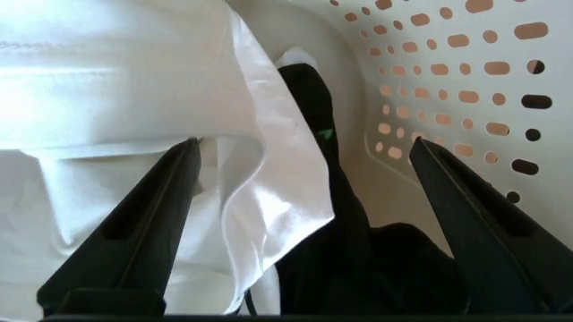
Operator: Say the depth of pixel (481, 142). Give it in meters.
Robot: 0.336 m
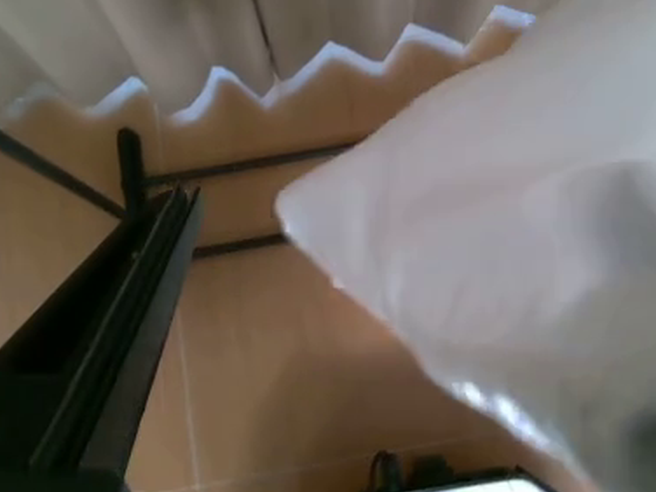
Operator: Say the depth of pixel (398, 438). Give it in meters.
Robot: 1.087 m
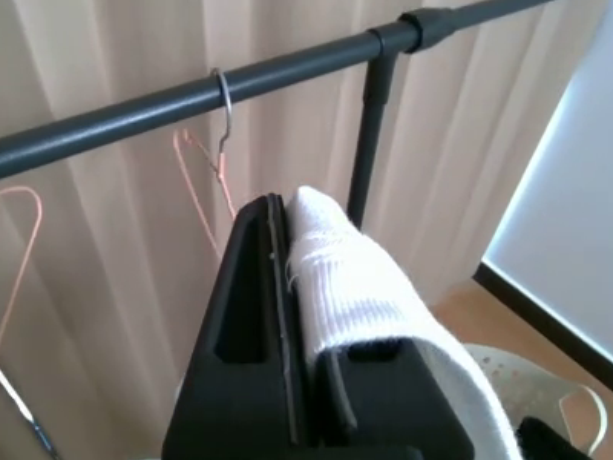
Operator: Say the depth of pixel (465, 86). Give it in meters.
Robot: 1.065 m
